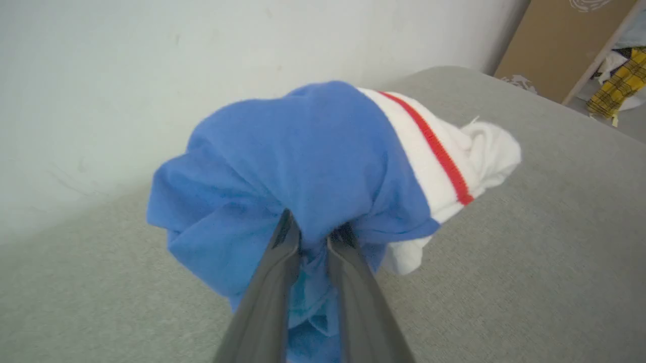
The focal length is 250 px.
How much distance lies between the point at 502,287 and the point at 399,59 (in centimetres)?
60.9

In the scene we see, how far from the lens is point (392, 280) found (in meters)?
0.209

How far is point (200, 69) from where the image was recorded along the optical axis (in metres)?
0.380

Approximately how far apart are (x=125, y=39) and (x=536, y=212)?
550mm

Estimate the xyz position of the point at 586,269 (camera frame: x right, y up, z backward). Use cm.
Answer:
(27.5, -8.0, -24.2)

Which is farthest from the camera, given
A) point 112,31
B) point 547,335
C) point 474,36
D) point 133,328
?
point 474,36

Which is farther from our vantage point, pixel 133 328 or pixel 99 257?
pixel 99 257

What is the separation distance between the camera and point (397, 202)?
90 mm

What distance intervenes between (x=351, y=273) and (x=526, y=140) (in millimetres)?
440

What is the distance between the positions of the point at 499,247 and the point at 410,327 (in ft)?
0.432

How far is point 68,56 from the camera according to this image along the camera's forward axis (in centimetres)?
27.8

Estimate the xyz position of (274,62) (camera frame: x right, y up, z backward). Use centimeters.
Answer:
(-8.8, 23.9, -44.5)

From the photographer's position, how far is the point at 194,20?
334 mm

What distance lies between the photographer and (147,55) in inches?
12.88

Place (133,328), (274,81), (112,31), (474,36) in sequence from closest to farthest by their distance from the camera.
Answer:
(133,328), (112,31), (274,81), (474,36)

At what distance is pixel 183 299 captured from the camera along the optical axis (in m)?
0.187

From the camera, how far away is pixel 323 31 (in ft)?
1.510

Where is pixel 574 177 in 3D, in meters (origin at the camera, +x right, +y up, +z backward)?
(0.352, 0.023, -0.328)

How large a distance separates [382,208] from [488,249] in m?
0.211

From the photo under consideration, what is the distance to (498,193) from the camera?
0.943 feet

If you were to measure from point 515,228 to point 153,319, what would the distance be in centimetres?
34.7

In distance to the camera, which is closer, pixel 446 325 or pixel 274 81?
pixel 446 325

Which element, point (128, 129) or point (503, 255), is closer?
point (503, 255)
